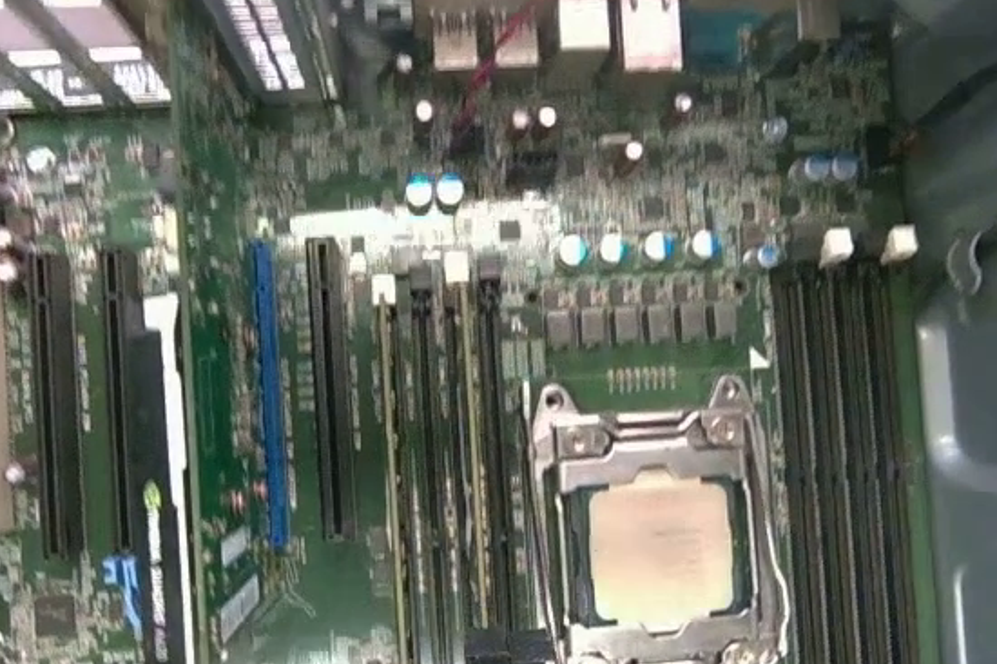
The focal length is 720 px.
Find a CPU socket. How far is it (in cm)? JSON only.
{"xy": [664, 579], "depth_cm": 21.5}
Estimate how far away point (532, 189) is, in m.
0.224
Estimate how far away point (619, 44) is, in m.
0.200
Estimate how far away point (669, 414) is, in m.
0.220
